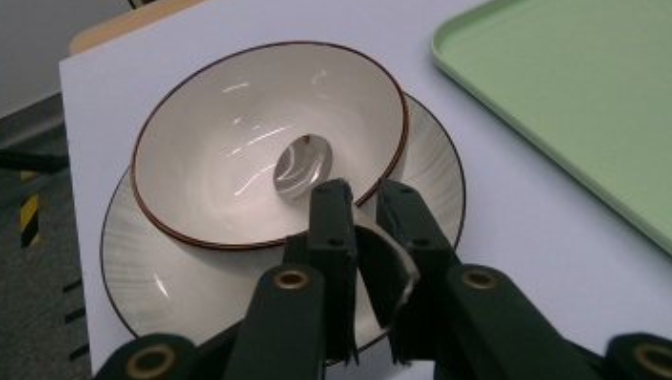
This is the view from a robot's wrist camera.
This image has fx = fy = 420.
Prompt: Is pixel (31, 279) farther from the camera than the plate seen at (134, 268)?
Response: Yes

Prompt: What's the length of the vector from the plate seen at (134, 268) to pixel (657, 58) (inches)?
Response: Just about 12.5 in.

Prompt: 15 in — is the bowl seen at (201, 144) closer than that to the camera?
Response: Yes

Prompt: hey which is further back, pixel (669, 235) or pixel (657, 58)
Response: Farther: pixel (657, 58)

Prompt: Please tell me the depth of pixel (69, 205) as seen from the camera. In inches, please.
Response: Estimated at 43.6 in.

